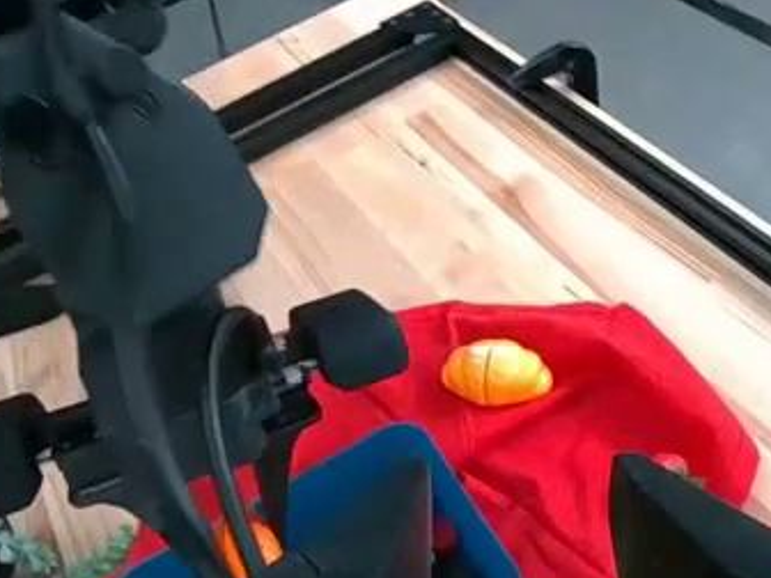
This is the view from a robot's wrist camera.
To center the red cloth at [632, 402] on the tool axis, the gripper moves 3.8 in to the right and 5.3 in down.
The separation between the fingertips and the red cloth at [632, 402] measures 14.7 in.
